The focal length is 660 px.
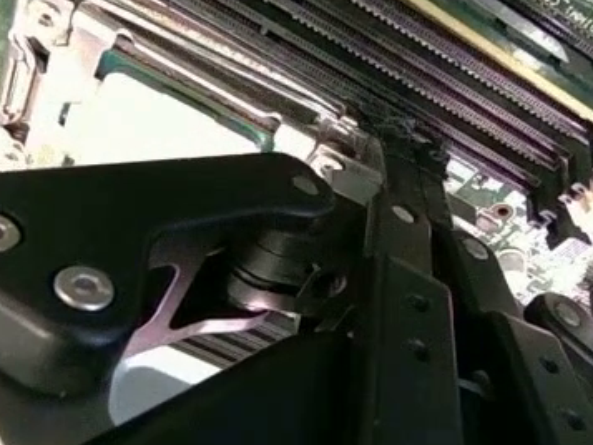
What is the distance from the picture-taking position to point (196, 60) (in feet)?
0.475

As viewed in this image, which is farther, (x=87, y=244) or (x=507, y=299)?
(x=507, y=299)

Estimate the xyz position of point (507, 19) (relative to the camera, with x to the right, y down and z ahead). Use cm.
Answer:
(3.8, -3.6, 11.5)

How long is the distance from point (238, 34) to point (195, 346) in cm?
12.4

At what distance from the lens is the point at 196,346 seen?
0.752ft

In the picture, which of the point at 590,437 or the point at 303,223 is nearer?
the point at 590,437

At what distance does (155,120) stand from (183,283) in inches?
2.42

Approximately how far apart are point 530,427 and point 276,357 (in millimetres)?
32

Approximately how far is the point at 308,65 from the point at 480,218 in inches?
2.36

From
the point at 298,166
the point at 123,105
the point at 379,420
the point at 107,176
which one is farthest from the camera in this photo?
the point at 123,105

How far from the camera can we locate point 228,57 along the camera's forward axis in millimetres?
143

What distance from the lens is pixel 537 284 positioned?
17.8cm

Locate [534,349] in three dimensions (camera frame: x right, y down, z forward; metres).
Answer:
(0.033, 0.018, 0.090)

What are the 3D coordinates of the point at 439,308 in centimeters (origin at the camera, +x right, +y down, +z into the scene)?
(2.0, 1.2, 9.2)

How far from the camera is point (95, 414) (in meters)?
0.073

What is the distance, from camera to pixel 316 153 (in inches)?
6.00

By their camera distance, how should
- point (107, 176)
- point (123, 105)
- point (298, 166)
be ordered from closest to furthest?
point (107, 176)
point (298, 166)
point (123, 105)

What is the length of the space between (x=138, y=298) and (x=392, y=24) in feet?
0.263

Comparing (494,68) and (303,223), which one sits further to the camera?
(494,68)

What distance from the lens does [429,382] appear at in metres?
0.077

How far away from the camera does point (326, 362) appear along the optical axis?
0.083m

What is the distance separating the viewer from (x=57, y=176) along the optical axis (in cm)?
8.9

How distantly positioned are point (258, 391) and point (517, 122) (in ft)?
0.298
